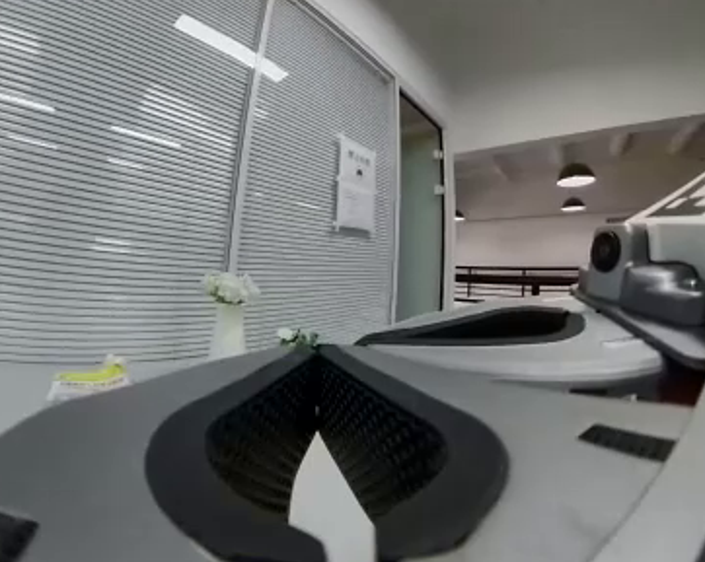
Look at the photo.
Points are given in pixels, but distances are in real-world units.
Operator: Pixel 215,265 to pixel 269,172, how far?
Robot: 0.436 metres
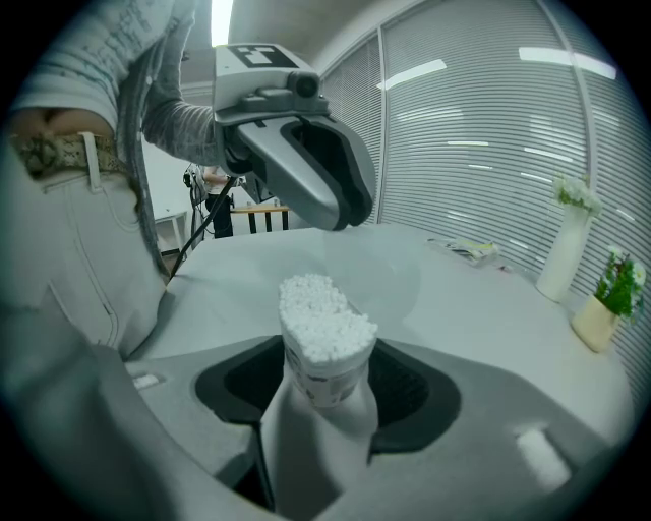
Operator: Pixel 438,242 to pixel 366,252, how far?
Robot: 0.303 metres
